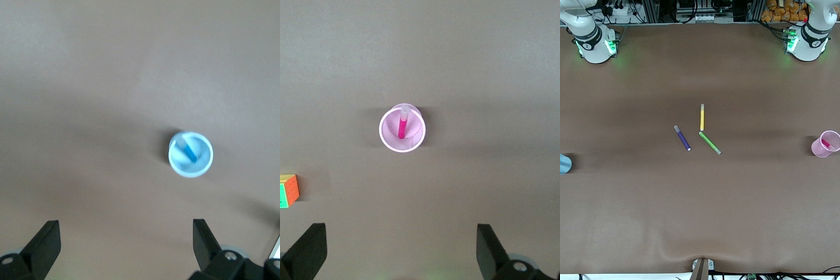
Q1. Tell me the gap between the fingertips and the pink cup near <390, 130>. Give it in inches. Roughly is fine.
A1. 17

